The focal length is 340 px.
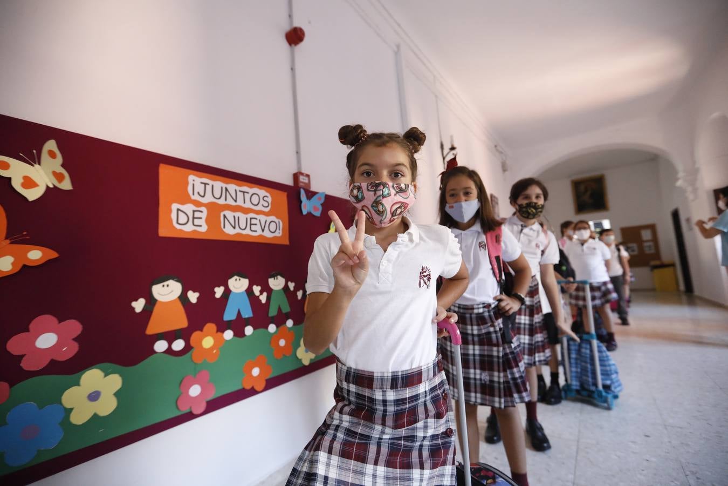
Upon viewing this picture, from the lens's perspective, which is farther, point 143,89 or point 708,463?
point 708,463

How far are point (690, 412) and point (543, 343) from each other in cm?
111

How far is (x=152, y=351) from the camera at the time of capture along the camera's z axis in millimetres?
1137

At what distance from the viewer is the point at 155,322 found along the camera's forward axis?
1150mm

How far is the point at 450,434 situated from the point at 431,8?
3443 millimetres

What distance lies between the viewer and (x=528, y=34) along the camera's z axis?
3660 mm

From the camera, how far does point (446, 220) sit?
1.71m

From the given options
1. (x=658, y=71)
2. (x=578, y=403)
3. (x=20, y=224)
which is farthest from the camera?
(x=658, y=71)

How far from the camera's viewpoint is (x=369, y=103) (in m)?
2.62

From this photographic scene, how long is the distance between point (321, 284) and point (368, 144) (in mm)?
462

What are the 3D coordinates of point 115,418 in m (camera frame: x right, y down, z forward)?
(-0.76, 0.53, 1.03)

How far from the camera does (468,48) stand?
3783mm

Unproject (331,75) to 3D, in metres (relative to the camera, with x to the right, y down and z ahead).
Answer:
(-0.21, -1.11, 2.24)

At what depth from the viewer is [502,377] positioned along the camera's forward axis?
4.92 ft

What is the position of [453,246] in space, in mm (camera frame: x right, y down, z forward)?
(300, 12, 1141)

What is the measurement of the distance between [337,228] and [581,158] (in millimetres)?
10783

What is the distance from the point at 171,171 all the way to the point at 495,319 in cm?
148

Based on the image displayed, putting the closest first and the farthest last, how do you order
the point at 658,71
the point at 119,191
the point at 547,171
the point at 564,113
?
the point at 119,191 < the point at 658,71 < the point at 564,113 < the point at 547,171

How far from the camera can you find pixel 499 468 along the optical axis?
1.85 meters

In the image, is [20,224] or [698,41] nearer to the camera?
[20,224]

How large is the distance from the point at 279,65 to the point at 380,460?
6.13 ft

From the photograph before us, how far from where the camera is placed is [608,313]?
399 centimetres

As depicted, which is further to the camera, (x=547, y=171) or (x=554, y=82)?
(x=547, y=171)
